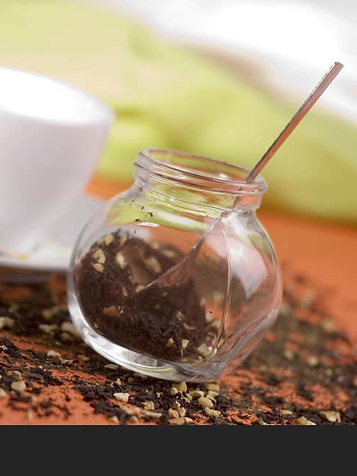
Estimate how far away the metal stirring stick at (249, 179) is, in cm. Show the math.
Opposite edges: (343, 64), (159, 284)
Actual span ≈ 9.3 cm
Apparent span = √((343 − 159)² + (284 − 64)²) = 287 px
Focal length ≈ 1360 px
Distance = focal length × actual span ÷ apparent span = 1360 × 9.3 ÷ 287 = 44.1 cm
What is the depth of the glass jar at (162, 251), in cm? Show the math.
Opposite edges: (173, 150), (173, 381)
Actual span ≈ 7.4 cm
Apparent span = 381 − 150 = 231 px
Distance = focal length × actual span ÷ apparent span = 1360 × 7.4 ÷ 231 = 43.6 cm
